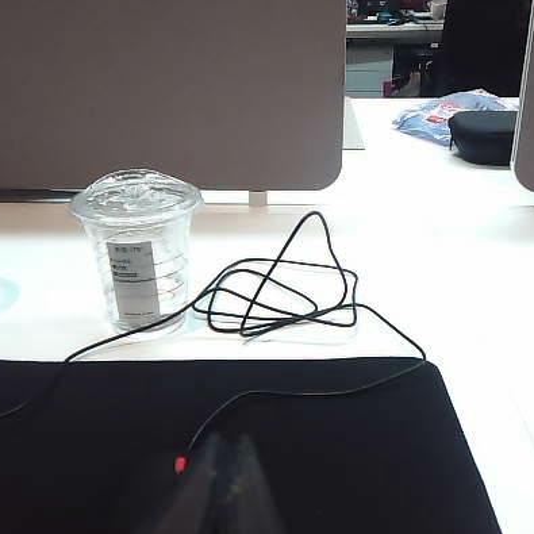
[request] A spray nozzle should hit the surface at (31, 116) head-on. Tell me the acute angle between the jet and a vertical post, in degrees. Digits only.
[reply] 85
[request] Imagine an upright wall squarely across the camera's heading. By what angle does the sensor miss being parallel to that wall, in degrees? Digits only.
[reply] 26
